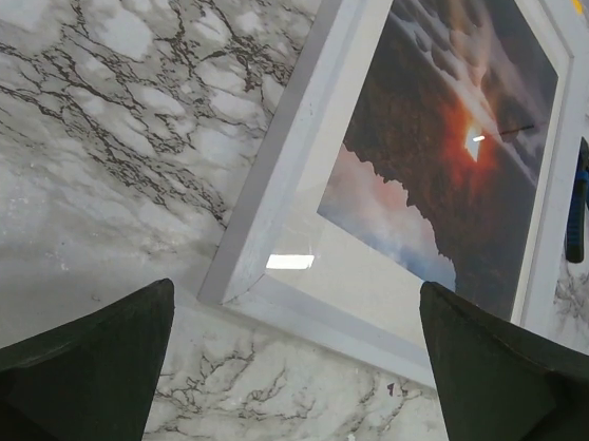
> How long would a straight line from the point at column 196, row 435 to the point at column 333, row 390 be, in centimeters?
9.0 centimeters
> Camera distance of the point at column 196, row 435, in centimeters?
20.2 centimeters
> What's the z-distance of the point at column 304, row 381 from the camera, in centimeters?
24.2 centimeters
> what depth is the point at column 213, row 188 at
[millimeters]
214 millimeters
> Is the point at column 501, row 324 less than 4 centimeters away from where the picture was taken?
nope
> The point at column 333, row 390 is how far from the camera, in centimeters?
25.4 centimeters
